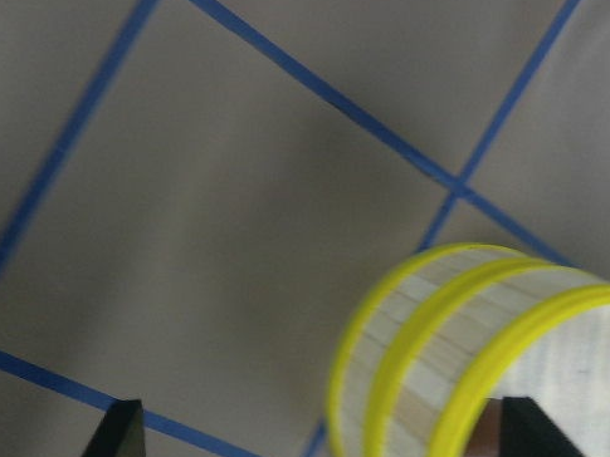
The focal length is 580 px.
Input: Give me the direct distance from the spot at x=540, y=313 to the spot at x=11, y=273. Report lengths in mm. A rough figure will do. Return JSON.
Output: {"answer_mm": 291}
Input: Which one is more distant from the lens: the spot at x=283, y=229 or the spot at x=540, y=313? Return JSON.
Output: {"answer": "spot at x=283, y=229"}
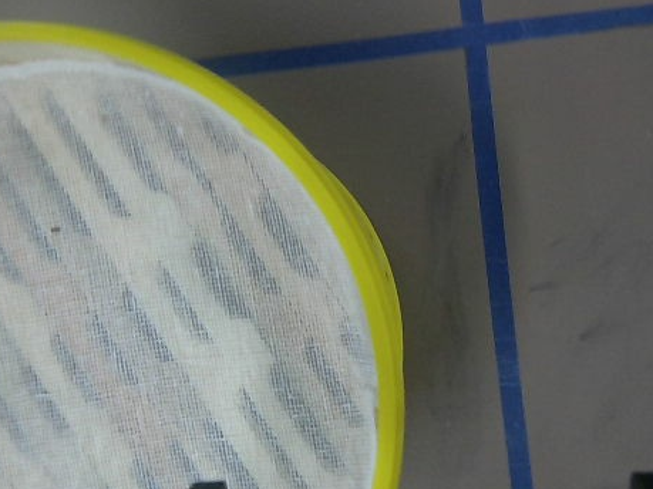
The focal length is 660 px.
Input: Give me the direct distance from the spot at x=599, y=351 to the spot at x=574, y=357. Report lengths in mm. A rough figure will do. Return JSON.
Output: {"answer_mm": 12}
Input: Which one is more distant from the lens: the spot at x=574, y=357 or the spot at x=235, y=425? Return JSON.
Output: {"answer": "spot at x=574, y=357"}
